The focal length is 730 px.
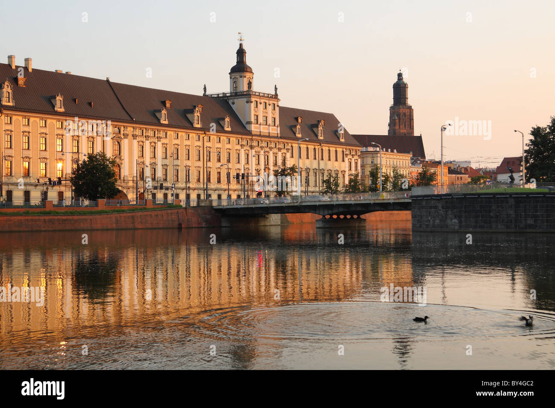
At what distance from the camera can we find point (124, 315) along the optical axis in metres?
24.7

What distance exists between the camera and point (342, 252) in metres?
55.2

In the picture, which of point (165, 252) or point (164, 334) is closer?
point (164, 334)

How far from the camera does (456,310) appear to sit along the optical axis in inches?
986

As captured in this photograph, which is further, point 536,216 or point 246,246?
point 536,216

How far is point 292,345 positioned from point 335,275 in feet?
57.8

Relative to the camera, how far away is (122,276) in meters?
37.4

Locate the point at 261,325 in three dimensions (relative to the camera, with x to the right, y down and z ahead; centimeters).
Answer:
(-49, 372, 2238)

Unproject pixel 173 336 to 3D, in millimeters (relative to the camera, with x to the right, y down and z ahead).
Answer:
(-2956, 3773, 20953)

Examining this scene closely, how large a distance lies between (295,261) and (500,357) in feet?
95.7

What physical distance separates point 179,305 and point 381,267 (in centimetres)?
1752

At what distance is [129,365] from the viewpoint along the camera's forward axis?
17578 mm

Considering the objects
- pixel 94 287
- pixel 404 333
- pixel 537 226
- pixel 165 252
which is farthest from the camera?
pixel 537 226

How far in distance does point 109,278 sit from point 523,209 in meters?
52.1

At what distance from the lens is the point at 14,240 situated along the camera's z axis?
69312 mm

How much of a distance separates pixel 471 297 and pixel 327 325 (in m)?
8.54

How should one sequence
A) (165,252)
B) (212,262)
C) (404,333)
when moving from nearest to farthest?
(404,333), (212,262), (165,252)

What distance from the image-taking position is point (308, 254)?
52.8 meters

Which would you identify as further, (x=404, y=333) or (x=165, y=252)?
(x=165, y=252)

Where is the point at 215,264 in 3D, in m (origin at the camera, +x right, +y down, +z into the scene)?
(-3.77, 3.69, 44.56)

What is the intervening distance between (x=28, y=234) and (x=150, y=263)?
128 ft

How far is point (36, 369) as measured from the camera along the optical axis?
56.4 feet
